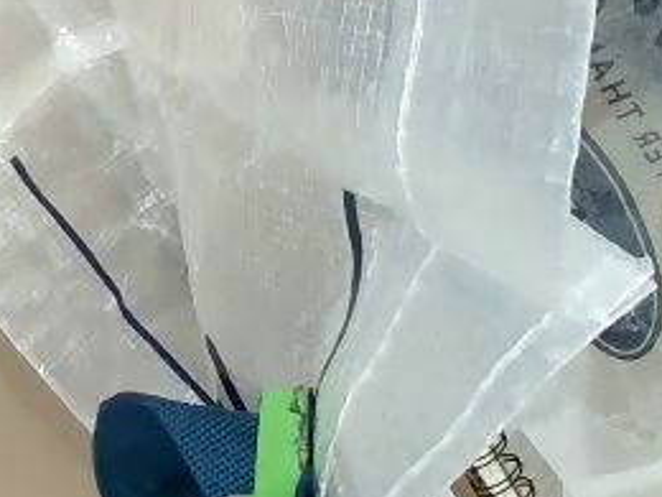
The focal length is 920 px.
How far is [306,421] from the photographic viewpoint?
0.428ft

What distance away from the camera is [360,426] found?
119 millimetres

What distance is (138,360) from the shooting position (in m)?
0.310

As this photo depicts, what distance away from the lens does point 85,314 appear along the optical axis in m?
0.300

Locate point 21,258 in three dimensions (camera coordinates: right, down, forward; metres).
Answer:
(-0.102, 0.003, 0.291)

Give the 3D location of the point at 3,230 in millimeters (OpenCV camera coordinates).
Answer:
(-107, -6, 287)

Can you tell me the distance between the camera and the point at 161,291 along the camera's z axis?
0.313 m

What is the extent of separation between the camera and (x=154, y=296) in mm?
311

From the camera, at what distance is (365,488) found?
0.376ft

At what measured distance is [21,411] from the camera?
30.8cm

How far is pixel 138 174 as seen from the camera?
307mm

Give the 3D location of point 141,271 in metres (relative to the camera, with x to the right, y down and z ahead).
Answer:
(-0.065, 0.008, 0.309)
